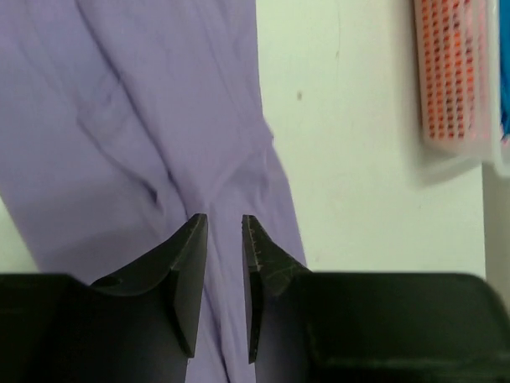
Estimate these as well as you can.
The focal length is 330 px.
**Question:** Splitting the photo down the middle, which half would be safe to throw away if the white basket located at (456, 11) is needed, left or right?
**Answer:** Left

**Question:** Suppose the cloth located at (119, 124) and a cup placed at the exact middle of the image trade positions. Which way does the cloth located at (119, 124) travel, left or right?
**Answer:** Right

